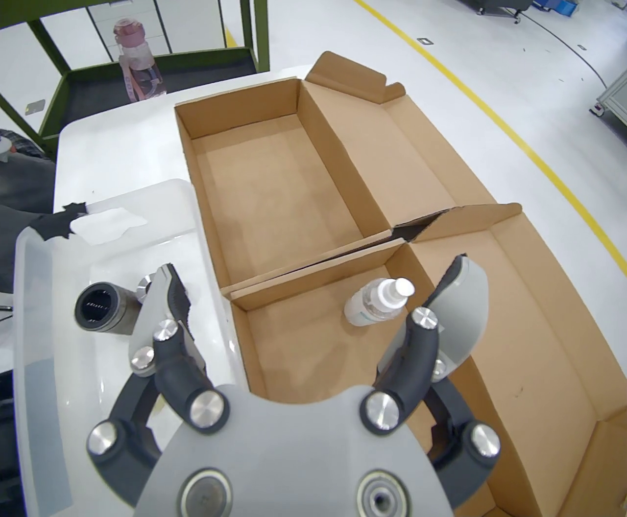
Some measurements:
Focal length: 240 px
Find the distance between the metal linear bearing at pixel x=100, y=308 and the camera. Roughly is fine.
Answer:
Maybe 26 cm.
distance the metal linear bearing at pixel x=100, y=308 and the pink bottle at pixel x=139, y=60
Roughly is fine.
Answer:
Approximately 74 cm.
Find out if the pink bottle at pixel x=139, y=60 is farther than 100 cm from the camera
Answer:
no
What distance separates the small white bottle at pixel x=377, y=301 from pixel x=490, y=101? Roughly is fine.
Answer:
Approximately 207 cm.
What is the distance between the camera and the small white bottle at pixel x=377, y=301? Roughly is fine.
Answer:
20 cm from the camera.
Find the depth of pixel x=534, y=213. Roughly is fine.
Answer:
It's about 113 cm away.
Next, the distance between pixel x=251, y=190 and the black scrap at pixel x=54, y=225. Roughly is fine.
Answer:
~24 cm
